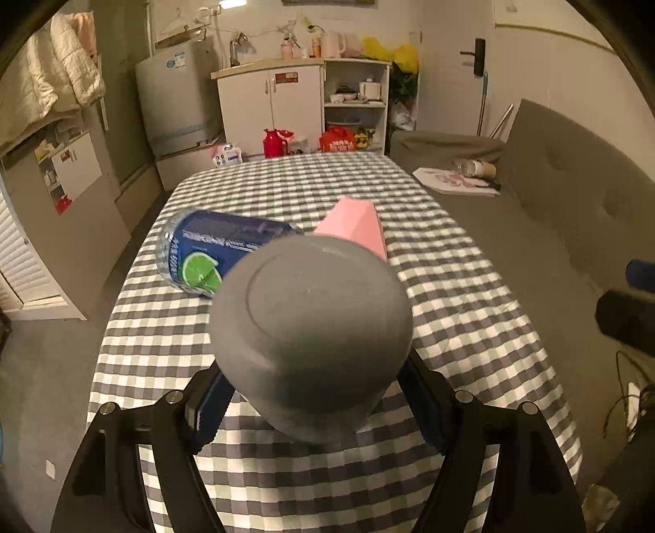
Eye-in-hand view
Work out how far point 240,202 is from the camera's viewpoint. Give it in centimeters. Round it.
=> 32 cm.
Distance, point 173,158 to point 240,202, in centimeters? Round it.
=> I get 166 cm.
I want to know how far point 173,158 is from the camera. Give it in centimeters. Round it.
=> Its depth is about 145 cm.
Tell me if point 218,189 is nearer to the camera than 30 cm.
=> Nope.
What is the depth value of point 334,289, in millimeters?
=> It's roughly 76 mm from the lens.
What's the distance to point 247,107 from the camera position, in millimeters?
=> Point 247,107 sits about 1386 mm away.
